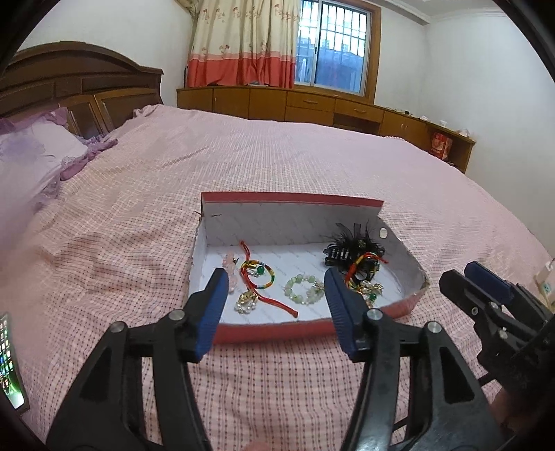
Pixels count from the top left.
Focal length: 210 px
<question>How far from the camera would you say the surface at (391, 106) is (feet)? Reply in plain English.</question>
<answer>That's 7.2 feet.</answer>
<question>Which one is more in the foreground, the surface at (405, 204) or the surface at (307, 83)? Reply in plain English.</question>
<answer>the surface at (405, 204)</answer>
<question>Which is nearest the camera out of the surface at (279, 107) and the surface at (97, 292)? Reply in plain English.</question>
<answer>Going with the surface at (97, 292).</answer>
<question>Along the viewing direction, how far away is the surface at (131, 209) (feet)? Reply in plain English.</question>
<answer>1.1 feet, roughly.</answer>
<question>Any idea how far the surface at (307, 83) is from the surface at (391, 106) (feet)? Reply in plain English.</question>
<answer>About 3.8 feet.</answer>
